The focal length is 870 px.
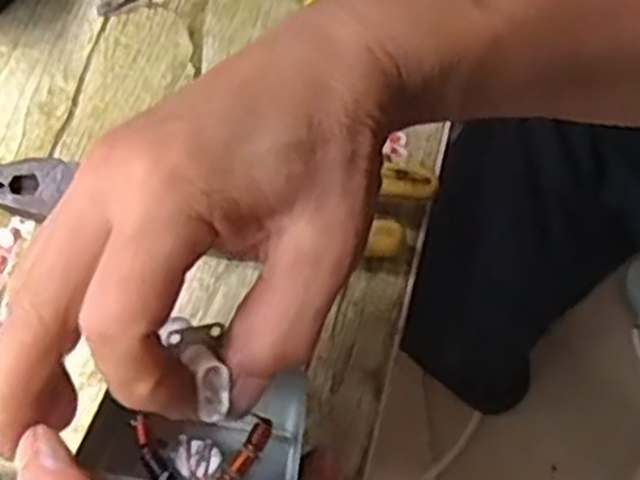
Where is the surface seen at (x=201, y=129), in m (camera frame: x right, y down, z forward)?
(-0.034, -0.031, 0.246)

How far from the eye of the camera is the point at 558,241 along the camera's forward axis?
0.572 meters

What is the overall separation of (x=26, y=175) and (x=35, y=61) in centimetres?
7.6

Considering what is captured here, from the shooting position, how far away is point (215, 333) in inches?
10.98

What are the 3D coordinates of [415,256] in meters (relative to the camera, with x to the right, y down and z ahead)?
(0.046, 0.008, 0.425)

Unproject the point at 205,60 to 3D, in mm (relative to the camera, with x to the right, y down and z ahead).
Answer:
(-62, -96, 465)

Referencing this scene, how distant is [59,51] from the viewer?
456 mm

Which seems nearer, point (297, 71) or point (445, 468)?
point (297, 71)

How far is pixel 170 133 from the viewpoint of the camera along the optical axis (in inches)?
9.69

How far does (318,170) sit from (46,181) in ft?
0.649

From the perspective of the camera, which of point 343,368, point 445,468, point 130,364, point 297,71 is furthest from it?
point 445,468

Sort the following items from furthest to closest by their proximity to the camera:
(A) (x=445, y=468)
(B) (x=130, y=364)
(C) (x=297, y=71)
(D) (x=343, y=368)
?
(A) (x=445, y=468), (D) (x=343, y=368), (C) (x=297, y=71), (B) (x=130, y=364)

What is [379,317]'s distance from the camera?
0.410 metres

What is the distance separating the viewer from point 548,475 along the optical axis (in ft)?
2.831

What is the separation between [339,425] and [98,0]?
26.4cm

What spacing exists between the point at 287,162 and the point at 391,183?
6.39 inches

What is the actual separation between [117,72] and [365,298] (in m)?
0.177

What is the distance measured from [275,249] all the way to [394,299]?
165 mm

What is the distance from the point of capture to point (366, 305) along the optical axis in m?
0.411

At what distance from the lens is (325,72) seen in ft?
0.886

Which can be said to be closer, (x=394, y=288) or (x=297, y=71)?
(x=297, y=71)

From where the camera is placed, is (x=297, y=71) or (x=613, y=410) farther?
(x=613, y=410)

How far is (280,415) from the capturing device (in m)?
0.339
